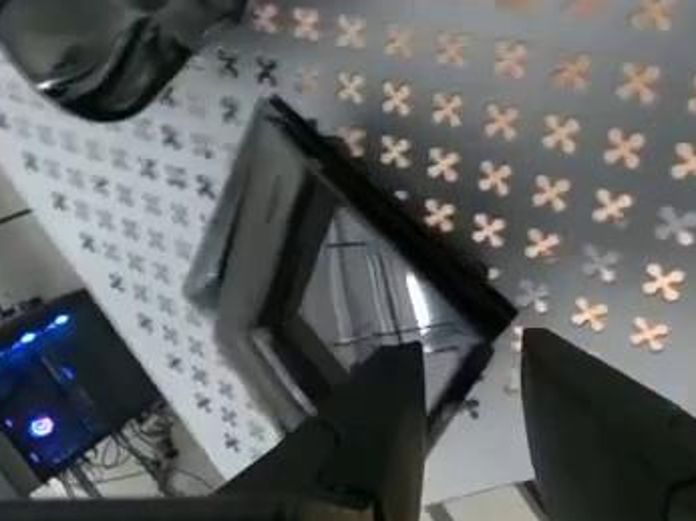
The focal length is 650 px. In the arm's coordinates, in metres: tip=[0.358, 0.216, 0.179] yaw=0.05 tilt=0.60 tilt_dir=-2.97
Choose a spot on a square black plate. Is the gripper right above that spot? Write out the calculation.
Square black plate: pixel (328, 280)
Spot straight below the gripper: (526, 292)
Error right in the image: about -0.043 m
Error up in the image: about -0.007 m
Image right, in the arm's axes = (cos(yaw), sin(yaw)) = (cos(0.05), sin(0.05)) = (0.999, 0.050)
Image up, in the arm's axes = (-sin(yaw), cos(yaw)) = (-0.050, 0.999)
Move = error right * image right + error up * image up = -0.043 * (0.999, 0.050) + (-0.007) * (-0.050, 0.999) = (-0.043, -0.009) m
New position = tip + move = (0.358, 0.216) + (-0.043, -0.009) = (0.315, 0.207) m
Length of the move = sqrt((-0.043)^2 + (-0.009)^2) = 0.044 m
Lined up (within 0.02 m)? 0.044 >= 0.02, so no
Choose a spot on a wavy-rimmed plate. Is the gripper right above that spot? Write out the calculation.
Wavy-rimmed plate: pixel (97, 11)
Spot straight below the gripper: (526, 292)
Error right in the image: about -0.076 m
Error up in the image: about 0.052 m
Image right, in the arm's axes = (cos(yaw), sin(yaw)) = (cos(0.05), sin(0.05)) = (0.999, 0.050)
Image up, in the arm's axes = (-sin(yaw), cos(yaw)) = (-0.050, 0.999)
Move = error right * image right + error up * image up = -0.076 * (0.999, 0.050) + 0.052 * (-0.050, 0.999) = (-0.079, 0.048) m
New position = tip + move = (0.358, 0.216) + (-0.079, 0.048) = (0.279, 0.264) m
Length of the move = sqrt((-0.079)^2 + 0.048^2) = 0.092 m
Lined up (within 0.02 m)? 0.092 >= 0.02, so no
